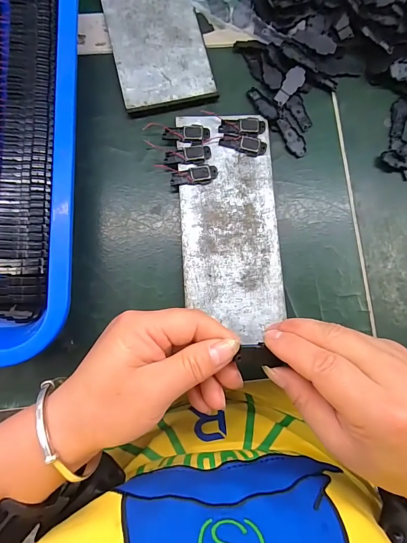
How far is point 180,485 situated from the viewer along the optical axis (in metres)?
0.218

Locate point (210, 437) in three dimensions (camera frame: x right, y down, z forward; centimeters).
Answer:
(0.6, 14.1, 28.7)

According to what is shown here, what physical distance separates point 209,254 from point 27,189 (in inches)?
5.89

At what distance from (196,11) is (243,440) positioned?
1.247ft

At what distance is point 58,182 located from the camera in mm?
237

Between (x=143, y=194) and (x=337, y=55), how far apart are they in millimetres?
219

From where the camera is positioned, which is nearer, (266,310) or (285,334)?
(285,334)

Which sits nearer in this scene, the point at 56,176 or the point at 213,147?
the point at 56,176

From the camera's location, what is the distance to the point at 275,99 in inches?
11.69

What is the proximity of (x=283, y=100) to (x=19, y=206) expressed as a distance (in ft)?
0.781

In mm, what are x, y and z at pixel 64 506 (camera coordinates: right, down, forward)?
(-93, 158, 227)

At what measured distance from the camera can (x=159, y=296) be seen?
0.272 m

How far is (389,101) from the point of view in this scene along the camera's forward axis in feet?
1.014

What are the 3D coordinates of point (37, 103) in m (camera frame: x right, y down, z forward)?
(-0.134, -0.136, 0.273)

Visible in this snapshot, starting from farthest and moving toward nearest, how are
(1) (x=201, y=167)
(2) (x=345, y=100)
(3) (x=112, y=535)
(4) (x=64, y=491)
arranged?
1. (2) (x=345, y=100)
2. (1) (x=201, y=167)
3. (4) (x=64, y=491)
4. (3) (x=112, y=535)

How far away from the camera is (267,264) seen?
0.272 metres

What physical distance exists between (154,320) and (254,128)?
191 mm

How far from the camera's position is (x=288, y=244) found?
28.5cm

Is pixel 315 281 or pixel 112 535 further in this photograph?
pixel 315 281

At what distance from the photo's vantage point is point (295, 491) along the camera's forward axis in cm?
21.8

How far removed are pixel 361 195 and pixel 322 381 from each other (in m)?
0.188

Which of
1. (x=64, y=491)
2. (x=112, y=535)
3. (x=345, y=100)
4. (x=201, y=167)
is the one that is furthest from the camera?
(x=345, y=100)

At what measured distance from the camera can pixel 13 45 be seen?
0.279 metres
